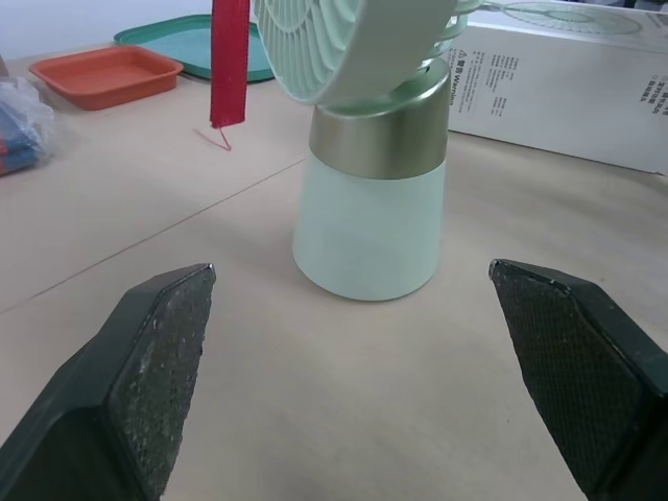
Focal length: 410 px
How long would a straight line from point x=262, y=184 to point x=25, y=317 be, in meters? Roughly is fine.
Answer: around 0.16 m
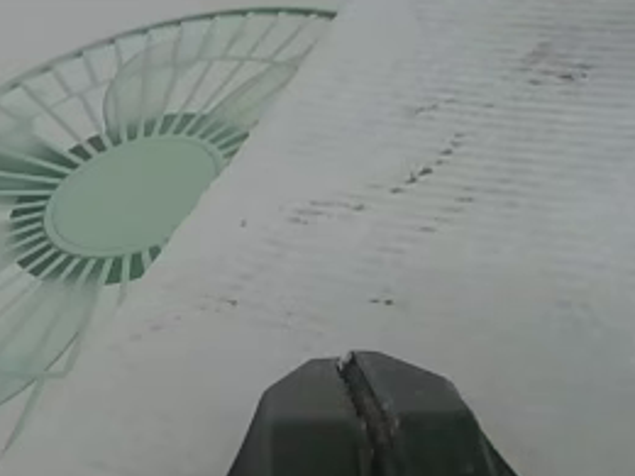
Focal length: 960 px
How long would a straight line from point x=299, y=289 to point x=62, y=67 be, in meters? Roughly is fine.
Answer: around 0.09 m
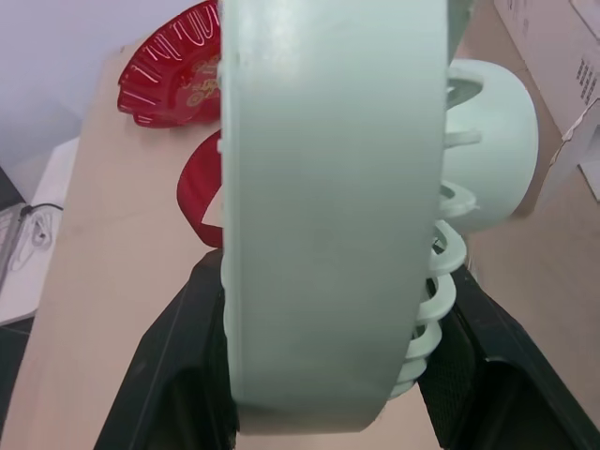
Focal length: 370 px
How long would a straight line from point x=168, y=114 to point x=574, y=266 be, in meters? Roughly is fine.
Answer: around 0.42 m
